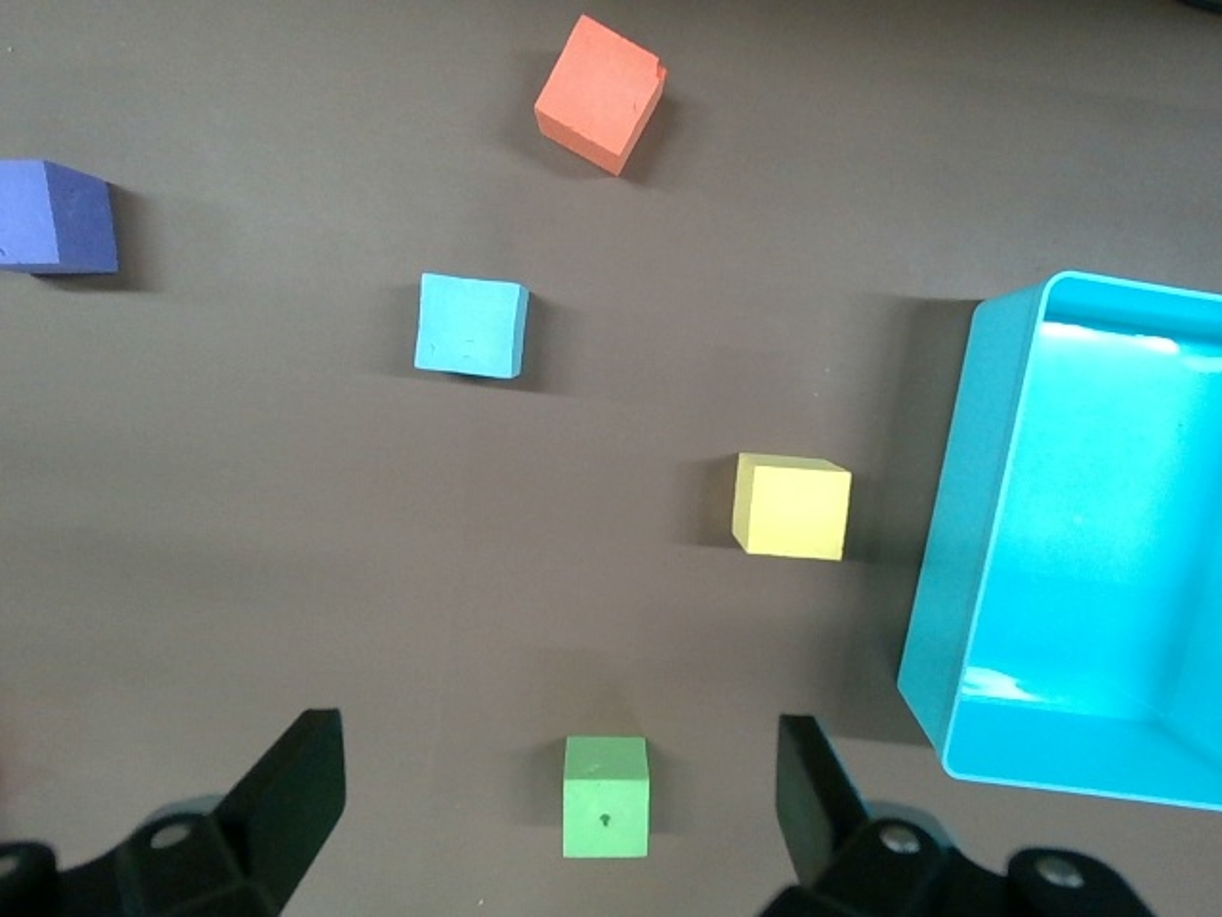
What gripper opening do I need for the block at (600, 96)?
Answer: roughly 0.064 m
